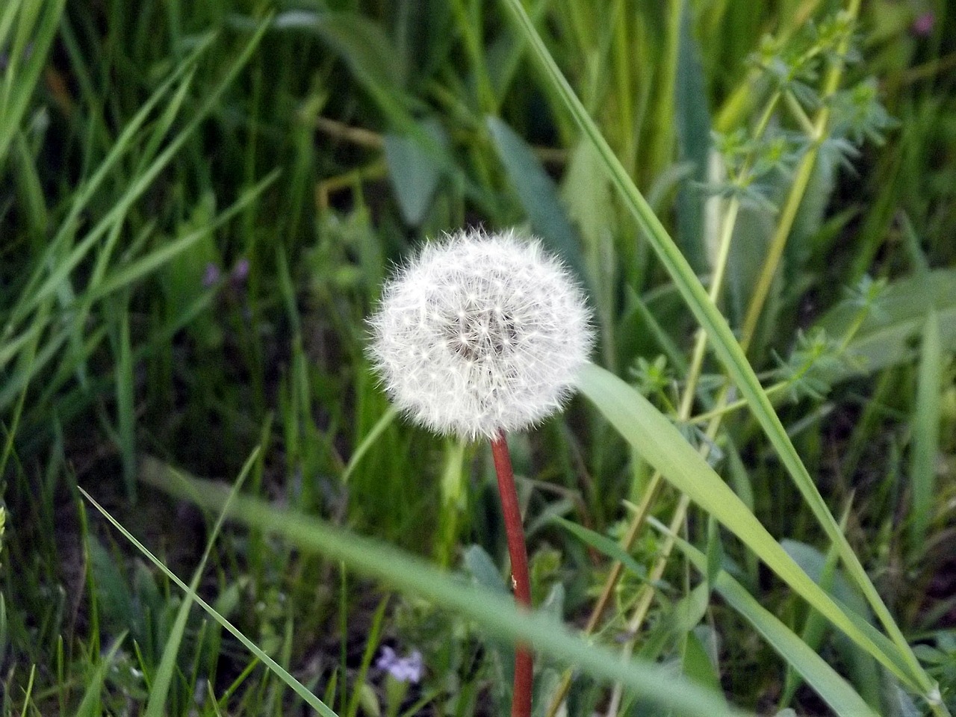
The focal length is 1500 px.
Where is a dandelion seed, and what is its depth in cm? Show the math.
Location: (481, 334)
Endpoints: (376, 365), (584, 304)
Apparent size = √((584 - 376)² + (365 - 304)²) = 217 px
True size ≈ 4.4 cm
Depth = focal length × true size / apparent size = 1500 × 4.4 / 217 = 30.4 cm
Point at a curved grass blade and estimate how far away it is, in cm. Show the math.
Location: (715, 496)
Endpoints: (583, 370), (916, 686)
Apparent size = √((916 - 583)² + (686 - 370)²) = 459 px
True size ≈ 8.8 cm
Depth = focal length × true size / apparent size = 1500 × 8.8 / 459 = 28.8 cm
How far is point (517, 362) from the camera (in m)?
0.298
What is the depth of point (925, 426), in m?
0.372
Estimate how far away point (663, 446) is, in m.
0.292
